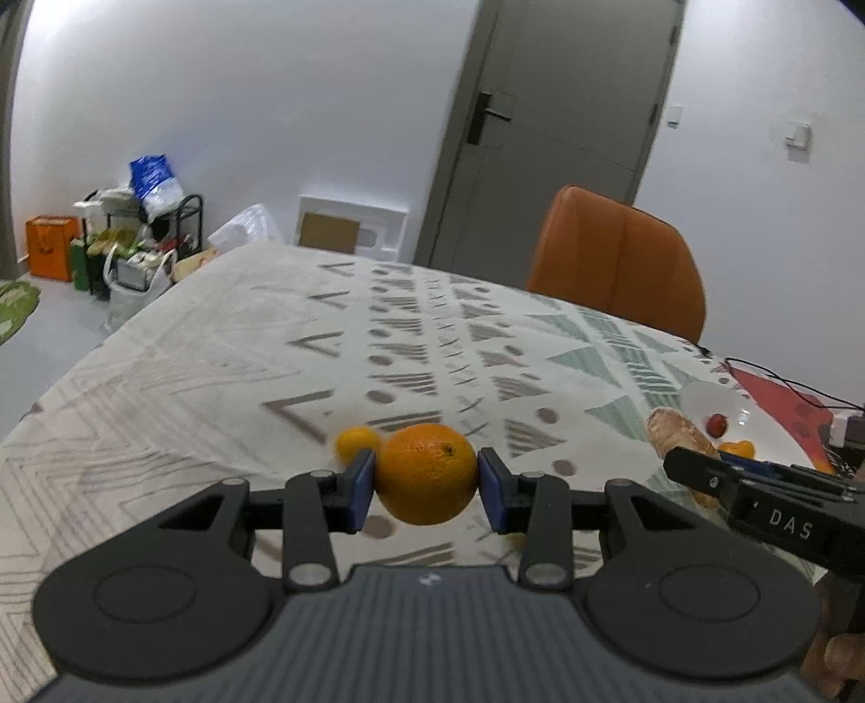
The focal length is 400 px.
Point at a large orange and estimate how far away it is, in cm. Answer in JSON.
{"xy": [427, 464], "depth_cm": 12.9}
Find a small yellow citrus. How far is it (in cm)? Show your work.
Position in the image: (350, 438)
Opposite edges: (336, 452), (377, 433)
Span in pixels = √((377 − 336)² + (452 − 433)²) = 45 px
Physical span ≈ 2.6 cm
Depth = focal length × physical span / span in pixels = 400 × 2.6 / 45 = 23.1 cm
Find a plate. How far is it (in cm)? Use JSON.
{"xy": [704, 399], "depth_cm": 33.4}
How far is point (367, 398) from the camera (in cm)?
26.2
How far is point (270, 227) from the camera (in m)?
1.456
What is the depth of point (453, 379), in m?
0.301
